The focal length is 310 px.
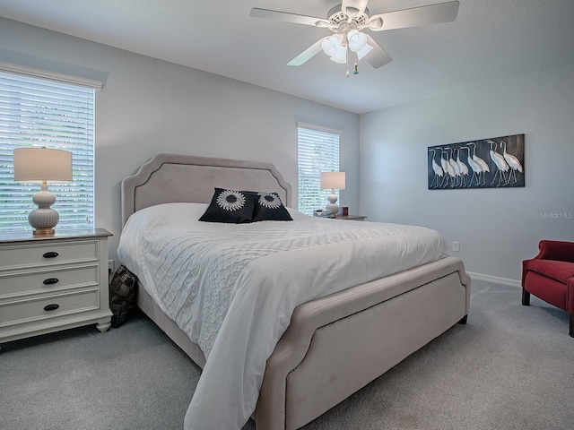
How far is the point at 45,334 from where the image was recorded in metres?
2.30

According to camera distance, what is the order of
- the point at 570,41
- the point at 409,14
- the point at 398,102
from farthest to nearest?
the point at 398,102 > the point at 570,41 > the point at 409,14

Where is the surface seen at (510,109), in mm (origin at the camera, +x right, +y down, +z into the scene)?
(2532, -1193, 3545)

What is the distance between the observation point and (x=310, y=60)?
3143mm

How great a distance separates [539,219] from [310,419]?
3.46m

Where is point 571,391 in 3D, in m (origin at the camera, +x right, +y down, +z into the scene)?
(1.50, 0.93, 1.65)

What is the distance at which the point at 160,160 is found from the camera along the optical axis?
308 cm

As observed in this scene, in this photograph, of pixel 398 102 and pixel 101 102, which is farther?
pixel 398 102

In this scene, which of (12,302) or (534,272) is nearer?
(12,302)

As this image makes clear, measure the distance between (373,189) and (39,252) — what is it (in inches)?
169

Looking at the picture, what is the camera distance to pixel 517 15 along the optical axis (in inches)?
91.8

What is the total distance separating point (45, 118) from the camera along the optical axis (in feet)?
8.54

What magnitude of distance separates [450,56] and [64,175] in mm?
3522

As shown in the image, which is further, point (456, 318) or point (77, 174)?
point (77, 174)

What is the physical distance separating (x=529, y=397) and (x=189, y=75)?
3.75 meters

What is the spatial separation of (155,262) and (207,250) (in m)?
0.67

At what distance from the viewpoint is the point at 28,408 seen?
4.89ft

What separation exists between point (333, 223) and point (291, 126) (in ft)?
6.19

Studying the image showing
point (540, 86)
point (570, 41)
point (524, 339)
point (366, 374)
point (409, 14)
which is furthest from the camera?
point (540, 86)

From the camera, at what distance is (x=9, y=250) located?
200cm

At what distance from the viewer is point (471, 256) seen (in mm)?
3957

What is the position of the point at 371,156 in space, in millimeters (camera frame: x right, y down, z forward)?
(1370, -949, 5062)

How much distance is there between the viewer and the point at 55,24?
2.52 meters
